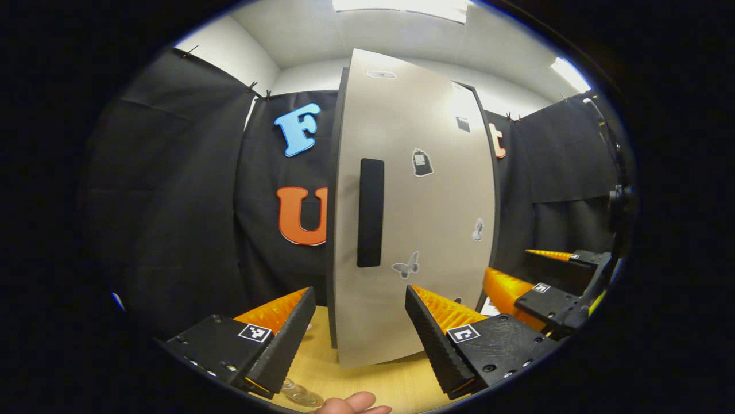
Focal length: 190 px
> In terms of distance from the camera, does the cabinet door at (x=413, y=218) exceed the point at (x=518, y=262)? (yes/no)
no
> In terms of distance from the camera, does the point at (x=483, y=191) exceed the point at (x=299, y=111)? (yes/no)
no
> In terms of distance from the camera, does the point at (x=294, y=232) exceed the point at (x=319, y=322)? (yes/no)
yes
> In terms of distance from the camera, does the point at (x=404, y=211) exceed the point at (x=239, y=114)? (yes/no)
no
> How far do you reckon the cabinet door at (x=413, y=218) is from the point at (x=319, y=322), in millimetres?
About 637 millimetres.
